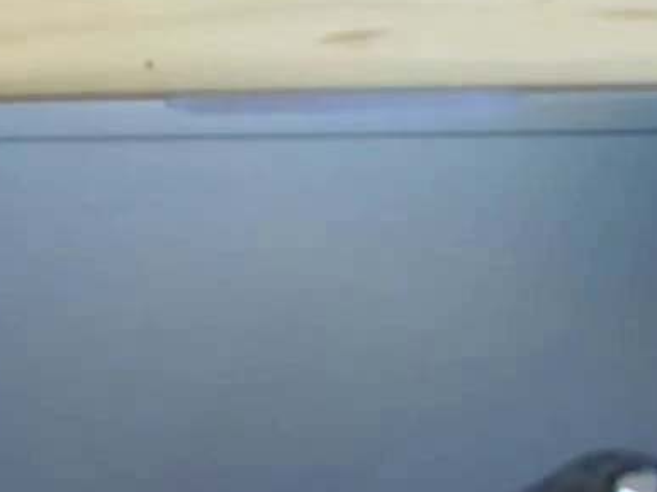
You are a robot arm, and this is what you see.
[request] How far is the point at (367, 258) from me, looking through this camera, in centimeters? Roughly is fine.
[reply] The point at (367, 258) sits about 20 cm away.
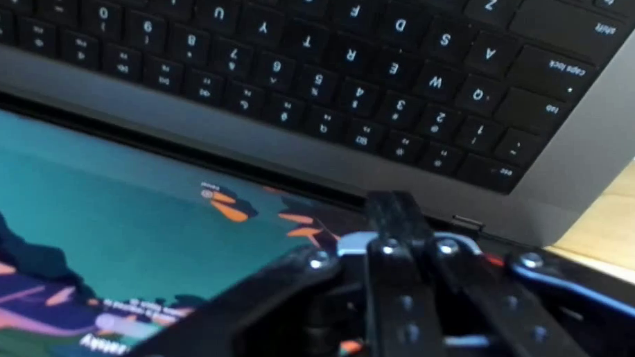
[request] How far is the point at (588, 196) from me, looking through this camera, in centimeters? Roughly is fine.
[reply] The point at (588, 196) sits about 25 cm away.
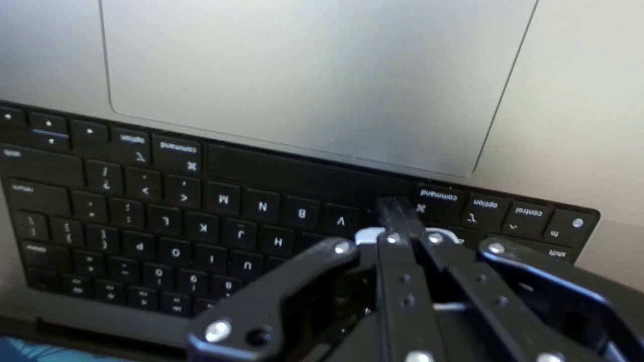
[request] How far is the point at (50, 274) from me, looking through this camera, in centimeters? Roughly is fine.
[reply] The point at (50, 274) sits about 21 cm away.
